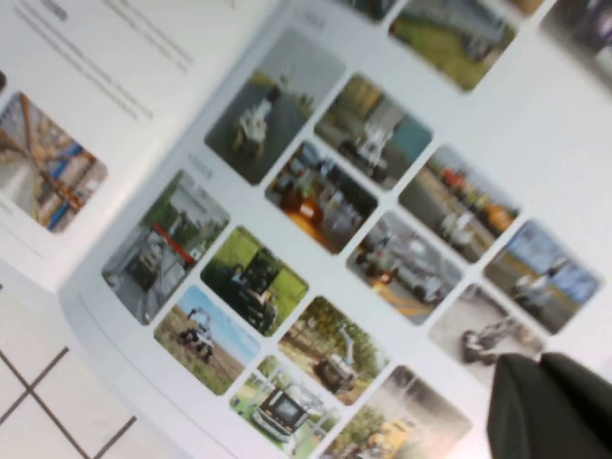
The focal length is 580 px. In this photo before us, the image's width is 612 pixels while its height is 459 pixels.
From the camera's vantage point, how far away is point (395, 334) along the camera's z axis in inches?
9.22

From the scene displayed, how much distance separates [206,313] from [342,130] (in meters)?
0.09

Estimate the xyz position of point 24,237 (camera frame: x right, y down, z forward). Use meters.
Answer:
(-0.131, -0.002, 0.273)

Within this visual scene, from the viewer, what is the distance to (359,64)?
0.23 meters

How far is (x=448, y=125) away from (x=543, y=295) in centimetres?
7.7

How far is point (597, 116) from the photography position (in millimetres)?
220

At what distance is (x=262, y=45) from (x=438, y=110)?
0.09 meters

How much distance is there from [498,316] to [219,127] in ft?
0.47

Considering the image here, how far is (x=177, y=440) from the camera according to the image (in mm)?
245

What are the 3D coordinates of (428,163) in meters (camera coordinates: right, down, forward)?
(0.049, -0.031, 0.227)

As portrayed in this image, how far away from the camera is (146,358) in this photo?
9.73 inches

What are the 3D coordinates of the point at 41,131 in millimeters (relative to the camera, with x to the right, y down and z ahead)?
(-119, -50, 266)

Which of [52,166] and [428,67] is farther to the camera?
[52,166]

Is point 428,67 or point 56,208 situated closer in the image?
point 428,67

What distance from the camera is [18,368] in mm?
290

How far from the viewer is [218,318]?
24.1cm

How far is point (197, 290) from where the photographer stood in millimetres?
244

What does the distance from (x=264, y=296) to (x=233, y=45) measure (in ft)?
0.38

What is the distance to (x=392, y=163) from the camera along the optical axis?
0.23m

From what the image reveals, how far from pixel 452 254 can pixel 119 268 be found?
0.476 ft
